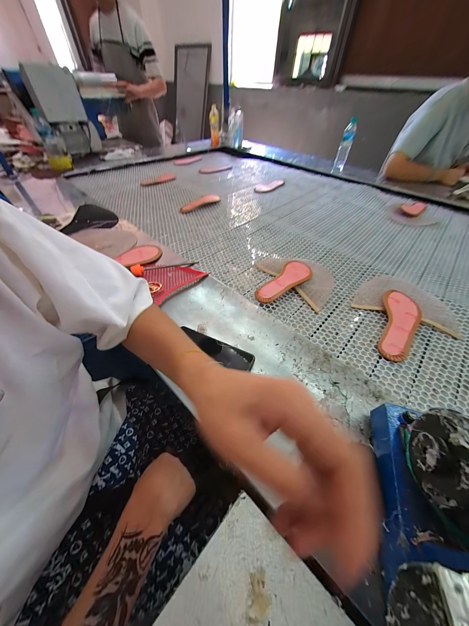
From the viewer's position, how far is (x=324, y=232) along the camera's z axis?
0.780m

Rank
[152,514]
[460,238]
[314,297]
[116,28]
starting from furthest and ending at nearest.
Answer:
[116,28] → [460,238] → [314,297] → [152,514]

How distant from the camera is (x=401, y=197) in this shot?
1049 mm

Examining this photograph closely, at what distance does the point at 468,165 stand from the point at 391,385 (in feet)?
4.997

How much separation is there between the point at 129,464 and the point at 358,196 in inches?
53.91

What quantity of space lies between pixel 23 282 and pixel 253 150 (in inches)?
73.02

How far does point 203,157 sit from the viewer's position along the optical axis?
1.416m

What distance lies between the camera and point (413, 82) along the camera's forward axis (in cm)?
162.8

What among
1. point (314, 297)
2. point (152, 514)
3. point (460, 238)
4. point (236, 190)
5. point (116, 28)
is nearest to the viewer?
point (152, 514)

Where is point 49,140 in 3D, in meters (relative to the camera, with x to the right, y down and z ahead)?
(-0.868, -0.807, 0.967)

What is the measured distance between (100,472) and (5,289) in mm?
326

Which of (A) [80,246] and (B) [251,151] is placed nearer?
(A) [80,246]

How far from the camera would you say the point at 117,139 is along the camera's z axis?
1372mm

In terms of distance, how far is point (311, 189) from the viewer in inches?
42.07

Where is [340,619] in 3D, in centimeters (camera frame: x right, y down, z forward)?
(10.5, 30.3, 20.4)

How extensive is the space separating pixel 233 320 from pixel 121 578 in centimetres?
36.3

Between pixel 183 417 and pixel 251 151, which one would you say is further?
pixel 251 151

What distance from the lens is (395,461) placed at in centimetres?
25.0

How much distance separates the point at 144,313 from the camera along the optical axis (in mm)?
283

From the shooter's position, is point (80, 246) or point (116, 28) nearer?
point (80, 246)

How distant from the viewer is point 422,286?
58.3cm

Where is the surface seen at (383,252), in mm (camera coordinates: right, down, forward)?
(505, -206, 702)

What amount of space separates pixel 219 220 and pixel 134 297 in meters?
0.641
